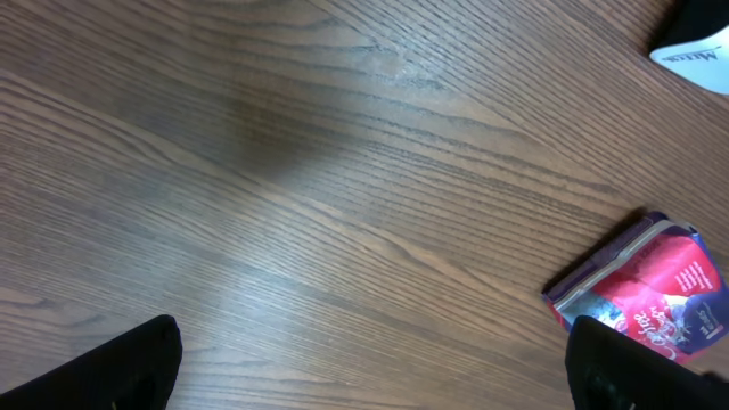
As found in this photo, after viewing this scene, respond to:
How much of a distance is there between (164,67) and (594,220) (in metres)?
0.357

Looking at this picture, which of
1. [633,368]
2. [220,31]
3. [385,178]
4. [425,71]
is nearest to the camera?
[633,368]

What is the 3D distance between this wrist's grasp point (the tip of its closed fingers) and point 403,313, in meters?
0.255

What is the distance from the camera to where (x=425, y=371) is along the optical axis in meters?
0.372

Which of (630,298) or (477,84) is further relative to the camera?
(630,298)

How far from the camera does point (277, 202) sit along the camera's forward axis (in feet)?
0.922

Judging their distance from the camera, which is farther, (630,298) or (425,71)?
(630,298)

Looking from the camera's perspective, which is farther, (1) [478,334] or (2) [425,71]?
(1) [478,334]

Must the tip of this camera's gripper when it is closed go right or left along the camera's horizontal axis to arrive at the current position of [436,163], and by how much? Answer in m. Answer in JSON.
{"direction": "right", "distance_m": 0.055}

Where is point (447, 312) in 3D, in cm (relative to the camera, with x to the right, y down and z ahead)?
(7.6, 9.9, 34.5)

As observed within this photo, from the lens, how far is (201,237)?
0.934ft

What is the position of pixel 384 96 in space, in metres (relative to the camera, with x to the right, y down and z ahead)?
(0.013, -0.078, 0.260)

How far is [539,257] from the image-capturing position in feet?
1.094

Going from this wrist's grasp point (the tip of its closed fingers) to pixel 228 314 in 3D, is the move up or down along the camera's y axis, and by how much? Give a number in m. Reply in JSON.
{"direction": "down", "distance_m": 0.060}

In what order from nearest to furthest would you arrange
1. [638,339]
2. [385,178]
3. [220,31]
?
[220,31]
[385,178]
[638,339]

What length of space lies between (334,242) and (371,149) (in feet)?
0.266

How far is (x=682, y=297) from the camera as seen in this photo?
303mm

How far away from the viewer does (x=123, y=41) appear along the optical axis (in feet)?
0.746

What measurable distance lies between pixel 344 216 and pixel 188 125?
129 mm

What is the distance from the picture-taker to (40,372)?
1.042 ft

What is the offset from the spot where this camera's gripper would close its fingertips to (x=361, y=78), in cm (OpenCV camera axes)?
(-0.2, -12.2, 15.9)

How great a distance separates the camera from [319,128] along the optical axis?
0.864ft

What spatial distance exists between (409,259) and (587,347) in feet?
0.763

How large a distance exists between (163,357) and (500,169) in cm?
26.7

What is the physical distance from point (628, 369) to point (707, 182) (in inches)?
14.20

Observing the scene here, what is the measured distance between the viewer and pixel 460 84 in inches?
10.39

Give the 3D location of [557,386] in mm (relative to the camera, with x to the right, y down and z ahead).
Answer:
(213, 200, 407)
